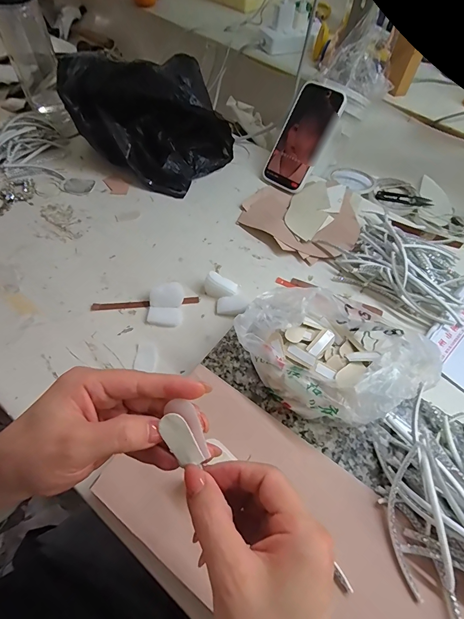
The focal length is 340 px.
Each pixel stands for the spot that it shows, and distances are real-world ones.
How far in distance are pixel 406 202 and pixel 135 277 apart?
505mm

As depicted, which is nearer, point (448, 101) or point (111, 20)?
point (448, 101)

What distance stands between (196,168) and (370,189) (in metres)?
0.324

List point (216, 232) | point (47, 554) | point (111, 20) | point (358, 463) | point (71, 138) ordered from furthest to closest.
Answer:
point (111, 20) > point (71, 138) > point (216, 232) > point (47, 554) > point (358, 463)

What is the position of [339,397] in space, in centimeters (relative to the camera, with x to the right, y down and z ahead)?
(10.0, 8.2, 31.6)

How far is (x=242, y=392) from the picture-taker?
36.8 cm

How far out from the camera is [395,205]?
2.104 feet

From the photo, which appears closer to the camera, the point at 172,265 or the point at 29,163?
the point at 172,265

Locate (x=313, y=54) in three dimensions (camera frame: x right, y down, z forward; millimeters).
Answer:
(178, -554, 735)

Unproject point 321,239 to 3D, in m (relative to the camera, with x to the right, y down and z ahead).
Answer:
(0.139, -0.109, 0.524)

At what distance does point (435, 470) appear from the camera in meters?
0.302

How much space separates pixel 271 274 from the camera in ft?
1.630

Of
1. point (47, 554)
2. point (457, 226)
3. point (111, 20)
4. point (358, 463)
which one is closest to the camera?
point (358, 463)

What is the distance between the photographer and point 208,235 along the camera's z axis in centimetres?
53.4

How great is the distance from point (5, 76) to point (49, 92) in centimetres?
16.8

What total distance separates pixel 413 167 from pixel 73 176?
0.620 metres

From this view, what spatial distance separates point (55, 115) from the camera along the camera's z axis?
67.9 cm

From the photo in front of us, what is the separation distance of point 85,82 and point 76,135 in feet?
0.566

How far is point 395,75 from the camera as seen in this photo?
2.015 feet

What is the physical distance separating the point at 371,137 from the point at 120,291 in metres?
0.548

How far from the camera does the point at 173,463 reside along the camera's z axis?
22.4cm

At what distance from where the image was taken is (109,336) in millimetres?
424

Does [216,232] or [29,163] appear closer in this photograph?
[216,232]
